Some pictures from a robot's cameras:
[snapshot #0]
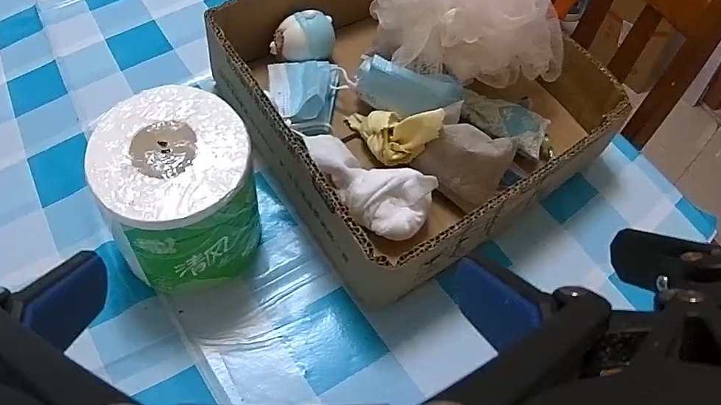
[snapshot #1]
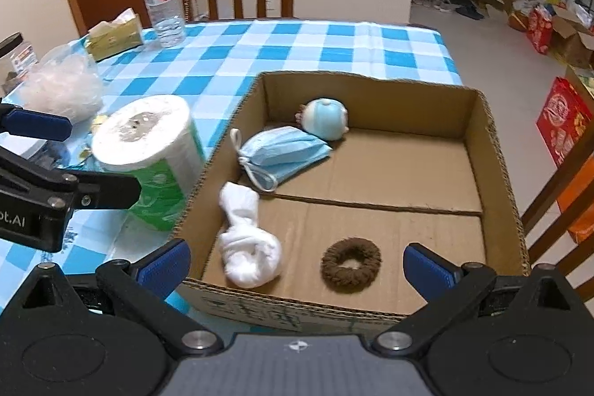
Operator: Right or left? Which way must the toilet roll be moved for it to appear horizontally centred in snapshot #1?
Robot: right
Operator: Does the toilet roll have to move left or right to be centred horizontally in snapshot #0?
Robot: right
